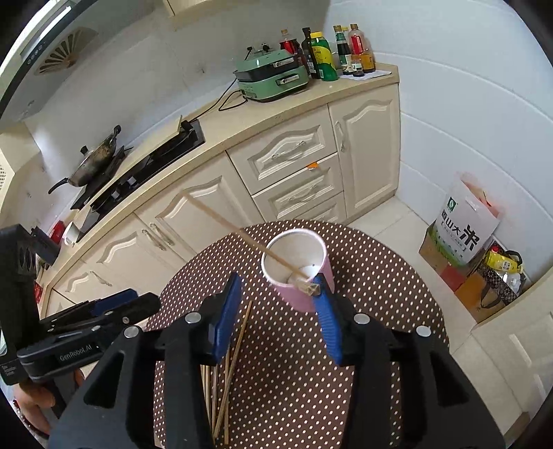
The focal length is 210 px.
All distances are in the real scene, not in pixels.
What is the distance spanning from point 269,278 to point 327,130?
0.67m

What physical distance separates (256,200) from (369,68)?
0.79 m

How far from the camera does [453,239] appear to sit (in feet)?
2.09

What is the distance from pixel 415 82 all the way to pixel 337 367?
0.98m

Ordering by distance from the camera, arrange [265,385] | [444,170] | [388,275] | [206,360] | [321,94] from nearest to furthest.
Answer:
[206,360], [265,385], [388,275], [321,94], [444,170]

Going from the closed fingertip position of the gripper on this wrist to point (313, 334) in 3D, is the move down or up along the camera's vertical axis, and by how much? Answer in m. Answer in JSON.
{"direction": "down", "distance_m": 0.120}

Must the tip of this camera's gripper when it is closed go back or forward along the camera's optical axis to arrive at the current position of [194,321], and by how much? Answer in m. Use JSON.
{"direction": "back", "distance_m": 0.053}

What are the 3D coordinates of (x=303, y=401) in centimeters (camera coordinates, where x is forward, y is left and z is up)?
(21.2, -3.8, -23.6)

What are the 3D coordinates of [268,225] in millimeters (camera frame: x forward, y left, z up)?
(439, 16, 0)

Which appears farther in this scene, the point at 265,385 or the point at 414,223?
the point at 414,223

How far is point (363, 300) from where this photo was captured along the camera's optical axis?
0.28 m

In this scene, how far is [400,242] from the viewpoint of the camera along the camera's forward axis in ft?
3.33

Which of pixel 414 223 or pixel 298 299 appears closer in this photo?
pixel 298 299

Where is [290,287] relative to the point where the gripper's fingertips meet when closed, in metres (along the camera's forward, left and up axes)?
(0.097, -0.015, -0.032)

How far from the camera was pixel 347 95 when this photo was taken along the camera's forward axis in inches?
25.62

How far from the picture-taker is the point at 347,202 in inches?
41.20

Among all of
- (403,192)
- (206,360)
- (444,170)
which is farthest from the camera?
(403,192)

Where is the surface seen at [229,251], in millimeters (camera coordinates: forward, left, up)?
(427, 94, -54)

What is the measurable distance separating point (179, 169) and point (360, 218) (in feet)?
3.29

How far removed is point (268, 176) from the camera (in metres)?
0.77

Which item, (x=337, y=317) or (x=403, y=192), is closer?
(x=337, y=317)

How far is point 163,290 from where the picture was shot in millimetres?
415

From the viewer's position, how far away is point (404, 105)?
727mm

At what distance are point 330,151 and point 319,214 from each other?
326 millimetres

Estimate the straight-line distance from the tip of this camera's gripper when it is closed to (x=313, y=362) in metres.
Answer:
0.20

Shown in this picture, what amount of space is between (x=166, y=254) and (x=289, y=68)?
87.5 cm

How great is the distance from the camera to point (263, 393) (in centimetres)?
23.4
